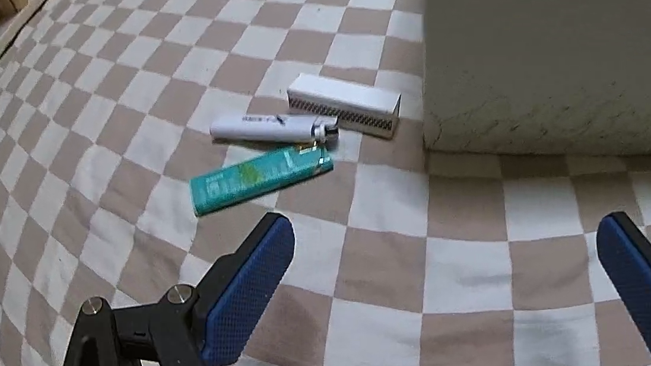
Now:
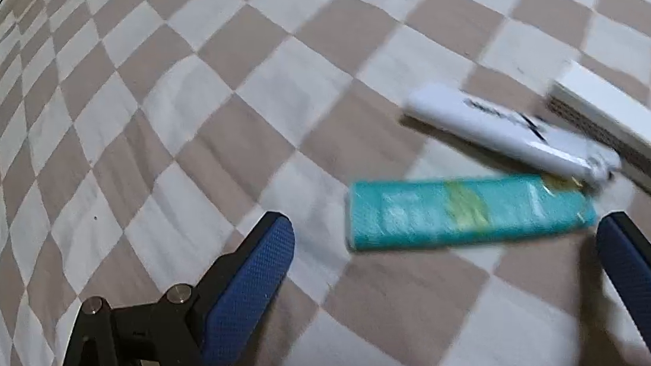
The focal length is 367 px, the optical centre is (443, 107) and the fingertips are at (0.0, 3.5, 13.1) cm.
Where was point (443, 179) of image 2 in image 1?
[236, 163]
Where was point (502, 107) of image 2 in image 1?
[265, 115]
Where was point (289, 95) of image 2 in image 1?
[153, 148]
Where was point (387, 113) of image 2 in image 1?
[205, 140]
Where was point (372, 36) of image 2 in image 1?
[193, 100]
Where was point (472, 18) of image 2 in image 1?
[251, 69]
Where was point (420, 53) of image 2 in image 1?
[220, 101]
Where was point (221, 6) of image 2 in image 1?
[102, 109]
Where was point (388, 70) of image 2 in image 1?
[203, 116]
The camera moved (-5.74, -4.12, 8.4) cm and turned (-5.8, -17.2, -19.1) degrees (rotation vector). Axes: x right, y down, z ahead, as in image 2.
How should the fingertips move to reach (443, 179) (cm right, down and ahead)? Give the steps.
In image 1: (236, 163)
Lens distortion: noticeable, but triangulation still works here
Without the rotation = (236, 163) rotated by (5.8, 17.2, 19.1) degrees = (362, 76)
Parallax in y = 76 - 179 = -103 px
Pixels from centre = 76 - 107 = -31 px
Depth = (focal length · move down - pixels from centre · move ahead) / parallax = (367 · (-4.12) - (-31) · 8.4) / (-103) = (-1512.04 - (-260.4)) / (-103) = -1251.64 / (-103) = 12.2 cm
Right of the camera = (x - centre x) · depth / focal length = (443 - 443) · 12.2 / 367 = 0.0 cm
Down from the camera = (y - centre y) · depth / focal length = (179 - 107) · 12.2 / 367 = 2.4 cm
Offset = (right, down, depth) - fingertips = (0.0, 2.4, 12.2) - (0.0, 3.5, 13.1) = (0.0, -1.1, -0.9) cm
Would the fingertips close on that exact spot? maybe
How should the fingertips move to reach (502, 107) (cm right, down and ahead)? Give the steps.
In image 1: (265, 115)
Lens distortion: too large to triangulate
Estimated depth ≈ 14.3 cm
Right of the camera = (x - centre x) · depth / focal length = (502 - 443) · 14.3 / 367 = 2.3 cm
Down from the camera = (y - centre y) · depth / focal length = (107 - 107) · 14.3 / 367 = 0.0 cm
Offset = (right, down, depth) - fingertips = (2.3, 0.0, 14.3) - (0.0, 3.5, 13.1) = (2.3, -3.5, 1.2) cm
Would the fingertips close on that exact spot? no
